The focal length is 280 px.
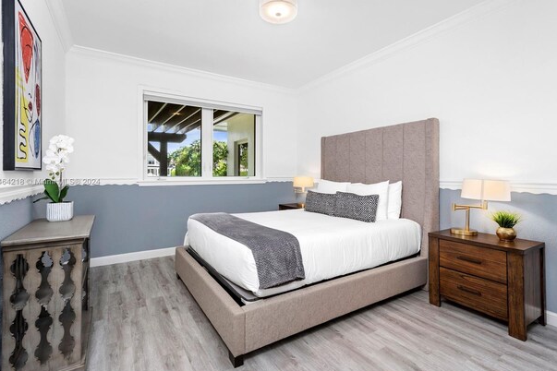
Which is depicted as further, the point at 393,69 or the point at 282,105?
the point at 282,105

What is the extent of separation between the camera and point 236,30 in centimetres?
295

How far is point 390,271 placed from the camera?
2.46 meters

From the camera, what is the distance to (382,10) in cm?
260

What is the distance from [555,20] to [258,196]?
3857 millimetres

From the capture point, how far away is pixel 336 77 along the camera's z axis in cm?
415

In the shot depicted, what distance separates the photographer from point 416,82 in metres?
3.11

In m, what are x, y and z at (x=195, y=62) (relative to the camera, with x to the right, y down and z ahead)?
(-1.13, -1.68, 3.74)

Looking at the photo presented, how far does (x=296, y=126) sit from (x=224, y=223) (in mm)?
3121

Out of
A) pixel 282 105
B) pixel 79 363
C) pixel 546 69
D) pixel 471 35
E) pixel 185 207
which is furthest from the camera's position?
pixel 282 105

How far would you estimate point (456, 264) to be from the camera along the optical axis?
236 centimetres

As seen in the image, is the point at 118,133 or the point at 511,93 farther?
the point at 118,133

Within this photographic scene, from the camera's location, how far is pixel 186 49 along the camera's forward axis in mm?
3366

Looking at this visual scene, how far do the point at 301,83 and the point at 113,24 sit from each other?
9.27 feet

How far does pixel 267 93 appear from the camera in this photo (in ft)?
15.7

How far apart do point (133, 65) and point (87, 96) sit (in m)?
0.70

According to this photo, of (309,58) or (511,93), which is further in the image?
(309,58)

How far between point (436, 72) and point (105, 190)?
408cm

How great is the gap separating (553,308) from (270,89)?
14.2 ft

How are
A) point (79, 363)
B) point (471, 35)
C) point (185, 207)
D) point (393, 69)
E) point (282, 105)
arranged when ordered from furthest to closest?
point (282, 105), point (185, 207), point (393, 69), point (471, 35), point (79, 363)

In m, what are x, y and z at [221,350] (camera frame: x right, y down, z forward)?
(-0.38, 1.09, 1.86)

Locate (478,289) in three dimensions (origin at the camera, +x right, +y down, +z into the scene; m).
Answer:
(1.58, 0.82, 2.22)

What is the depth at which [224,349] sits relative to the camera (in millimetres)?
1874
